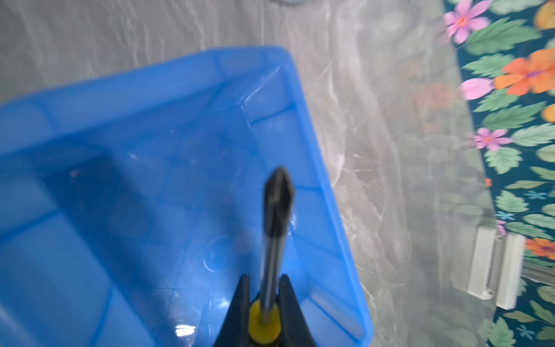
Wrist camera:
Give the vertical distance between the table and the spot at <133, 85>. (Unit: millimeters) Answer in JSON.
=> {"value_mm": 58}
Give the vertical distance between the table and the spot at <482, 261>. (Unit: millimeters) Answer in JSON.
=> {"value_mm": 19}
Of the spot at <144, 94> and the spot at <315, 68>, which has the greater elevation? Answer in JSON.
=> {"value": "spot at <144, 94>"}
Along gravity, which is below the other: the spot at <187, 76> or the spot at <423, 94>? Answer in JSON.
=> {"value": "spot at <423, 94>"}
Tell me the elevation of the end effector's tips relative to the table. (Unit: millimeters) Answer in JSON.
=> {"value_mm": 59}
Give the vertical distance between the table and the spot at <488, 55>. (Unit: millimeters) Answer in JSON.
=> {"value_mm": 28}
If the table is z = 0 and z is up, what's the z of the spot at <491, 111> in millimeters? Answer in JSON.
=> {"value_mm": 20}
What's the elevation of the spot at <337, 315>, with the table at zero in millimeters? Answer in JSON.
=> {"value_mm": 37}
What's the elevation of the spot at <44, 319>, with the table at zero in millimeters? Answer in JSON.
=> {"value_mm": 52}
